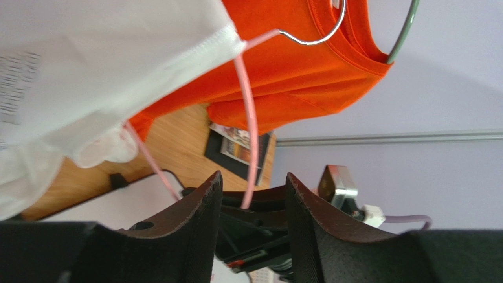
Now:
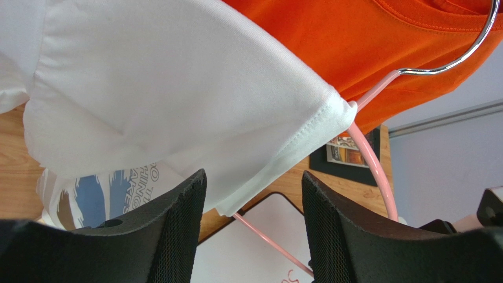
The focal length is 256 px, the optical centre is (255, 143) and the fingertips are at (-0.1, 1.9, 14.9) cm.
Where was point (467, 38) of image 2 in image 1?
[359, 74]
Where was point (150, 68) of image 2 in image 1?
out of view
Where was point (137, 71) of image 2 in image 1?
out of view
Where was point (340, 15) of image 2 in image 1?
[283, 15]
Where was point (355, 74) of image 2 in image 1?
[275, 73]
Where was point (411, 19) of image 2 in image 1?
[331, 42]
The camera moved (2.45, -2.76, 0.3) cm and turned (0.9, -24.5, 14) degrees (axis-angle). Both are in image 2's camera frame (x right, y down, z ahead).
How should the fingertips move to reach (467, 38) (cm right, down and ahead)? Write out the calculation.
Same point in image 1: (359, 74)
Lens distortion: small
Without the rotation = (359, 74) rotated by (-0.9, 24.5, -14) degrees = (493, 11)
Disparity in y = 11 - 38 = -27 px
Pixels from centre = 11 - 143 = -132 px
Depth = (focal length * move down - pixels from centre * move ahead) / disparity = (256 * (-2.76) - (-132) * 0.3) / (-27) = (-706.56 - (-39.6)) / (-27) = -666.96 / (-27) = 24.7 cm
Right of the camera: about 20.8 cm
Down from the camera: about -10.3 cm
From the fingertips = (right, down, depth) - fingertips = (20.8, -10.3, 24.7) - (-0.1, 1.9, 14.9) = (20.9, -12.2, 9.8) cm
Between the fingers? no
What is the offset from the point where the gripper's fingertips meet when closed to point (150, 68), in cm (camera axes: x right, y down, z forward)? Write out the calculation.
Same point in image 1: out of view, so can't triangulate
Depth by eye: about 15.9 cm
Right of the camera = (x - centre x) * depth / focal length = (150 - 255) * 15.9 / 256 = -6.5 cm
Down from the camera = (y - centre y) * depth / focal length = (68 - 143) * 15.9 / 256 = -4.7 cm
From the fingertips = (right, down, depth) - fingertips = (-6.5, -4.7, 15.9) - (-0.1, 1.9, 14.9) = (-6.4, -6.6, 1.0) cm
Between the fingers? no
